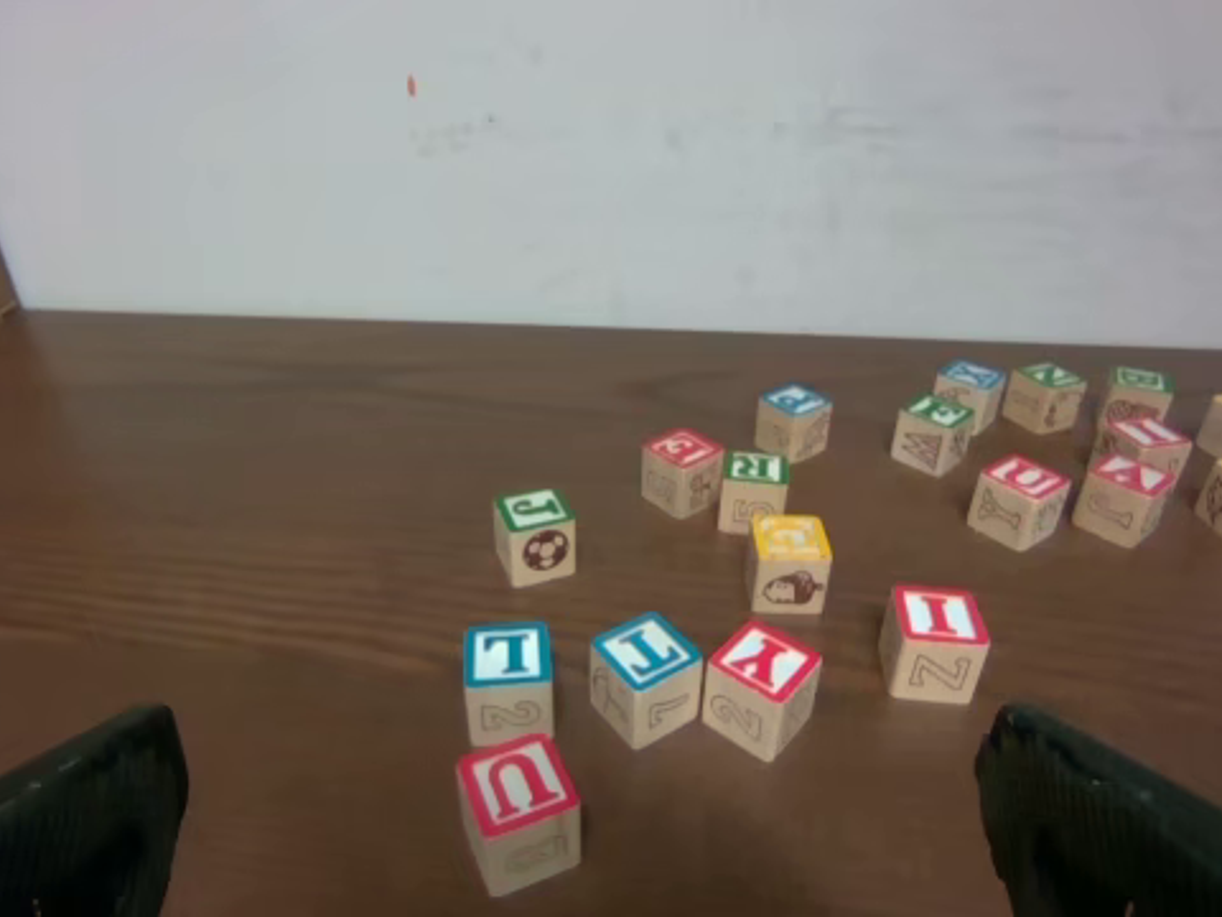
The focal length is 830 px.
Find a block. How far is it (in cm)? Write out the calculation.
Position in the image: (647, 658)
Opposite edges: (593, 705), (698, 652)
Size in pixels = √((698 - 593)² + (705 - 652)²) = 118 px
Actual size ≈ 4.3 cm
Distance from the camera = focal length · actual size / size in pixels = 830 · 4.3 / 118 = 30.2 cm
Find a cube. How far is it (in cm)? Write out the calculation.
Position in the image: (515, 790)
Opposite edges: (467, 830), (576, 794)
Size in pixels = √((576 - 467)² + (830 - 794)²) = 115 px
Actual size ≈ 3.3 cm
Distance from the camera = focal length · actual size / size in pixels = 830 · 3.3 / 115 = 23.8 cm
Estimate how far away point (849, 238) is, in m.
0.570
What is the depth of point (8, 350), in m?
0.600
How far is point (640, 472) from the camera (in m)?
0.448
